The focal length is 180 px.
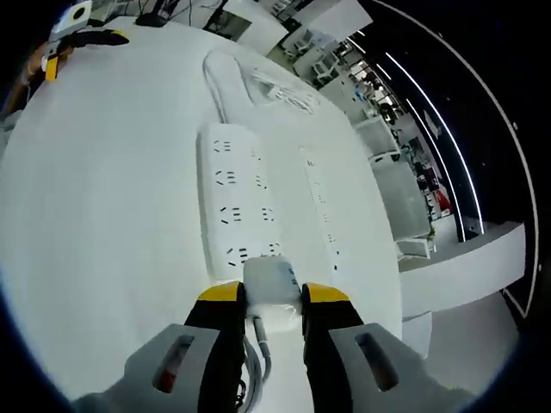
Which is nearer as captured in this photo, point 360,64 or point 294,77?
point 294,77

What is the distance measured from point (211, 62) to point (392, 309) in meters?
1.005

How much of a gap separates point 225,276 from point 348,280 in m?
0.299

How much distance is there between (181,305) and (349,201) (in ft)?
1.550

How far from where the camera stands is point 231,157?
0.219 m

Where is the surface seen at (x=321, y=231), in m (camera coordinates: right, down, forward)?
(0.092, 0.050, 0.345)

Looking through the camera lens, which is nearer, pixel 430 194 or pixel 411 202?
pixel 411 202

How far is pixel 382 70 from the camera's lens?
9.310 ft

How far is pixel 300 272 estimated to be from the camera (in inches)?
10.72

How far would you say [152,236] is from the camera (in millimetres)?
154

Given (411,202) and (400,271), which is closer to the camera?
(411,202)

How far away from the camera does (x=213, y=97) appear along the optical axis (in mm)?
270

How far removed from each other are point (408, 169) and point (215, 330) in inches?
45.47

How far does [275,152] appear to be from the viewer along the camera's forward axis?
33.1 centimetres

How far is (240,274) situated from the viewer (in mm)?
178

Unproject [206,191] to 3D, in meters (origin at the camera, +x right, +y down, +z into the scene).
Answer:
(-0.080, -0.016, 0.201)

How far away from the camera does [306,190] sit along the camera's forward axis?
35.6 cm

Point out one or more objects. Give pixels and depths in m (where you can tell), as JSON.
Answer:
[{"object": "cord", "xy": [275, 86]}, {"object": "white charger", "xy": [271, 277], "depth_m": 0.110}, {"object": "white power strip", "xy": [239, 205], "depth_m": 0.204}, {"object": "white desk", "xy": [103, 215]}]
